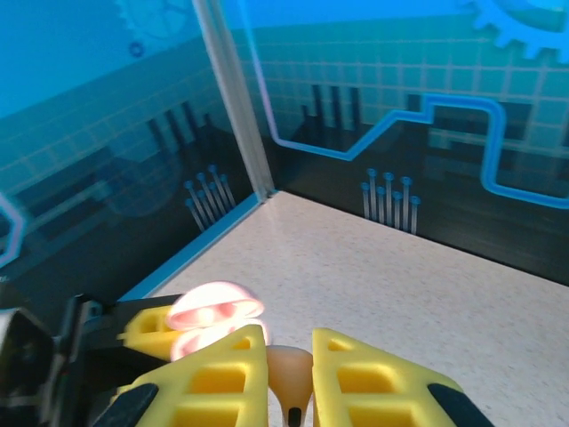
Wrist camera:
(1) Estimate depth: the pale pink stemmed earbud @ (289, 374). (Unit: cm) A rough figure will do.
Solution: 9 cm.
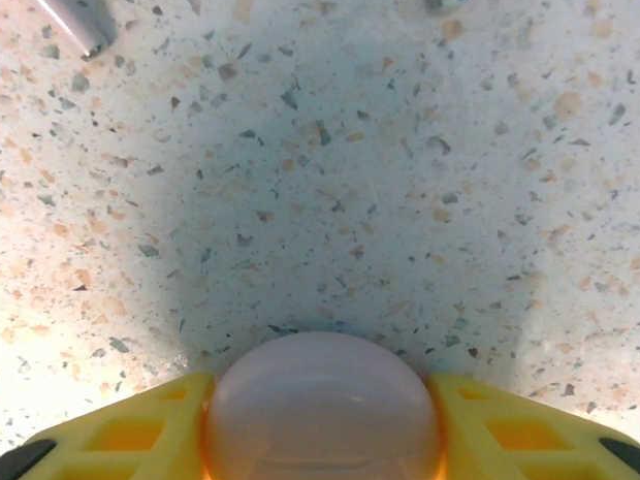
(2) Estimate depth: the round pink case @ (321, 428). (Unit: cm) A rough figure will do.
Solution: 7 cm.
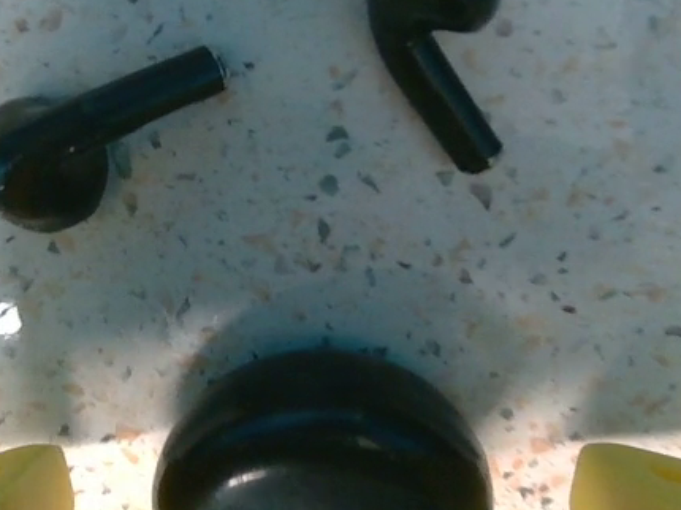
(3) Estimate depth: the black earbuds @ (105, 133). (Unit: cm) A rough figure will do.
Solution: 7 cm.
